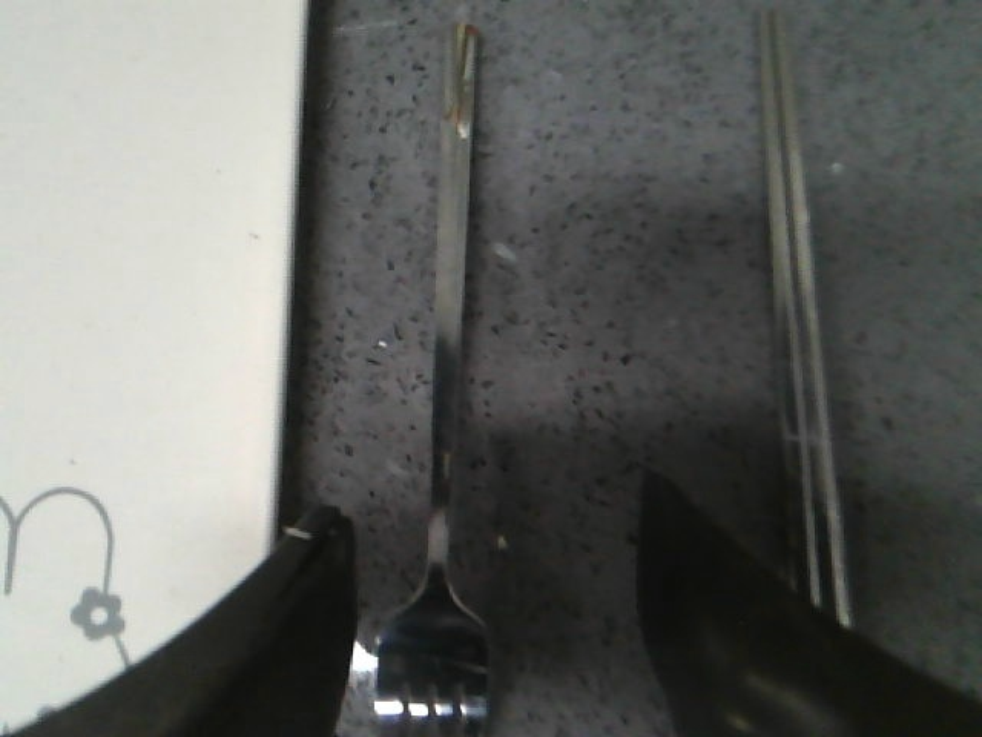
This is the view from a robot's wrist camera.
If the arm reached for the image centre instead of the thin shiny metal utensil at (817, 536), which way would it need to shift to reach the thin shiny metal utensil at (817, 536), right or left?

Right.

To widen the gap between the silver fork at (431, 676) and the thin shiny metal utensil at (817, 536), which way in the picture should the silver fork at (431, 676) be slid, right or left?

Left.

